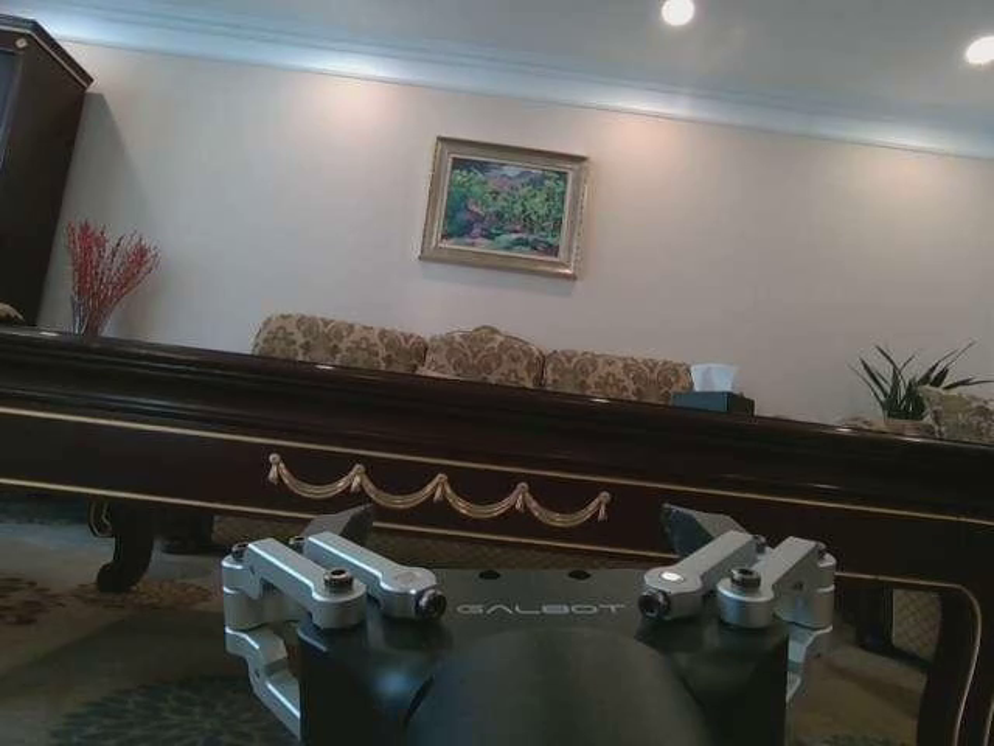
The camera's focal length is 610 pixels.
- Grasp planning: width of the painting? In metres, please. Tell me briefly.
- Approximately 0.78 m.
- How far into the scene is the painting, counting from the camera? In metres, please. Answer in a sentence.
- It's roughly 3.10 m from the lens.
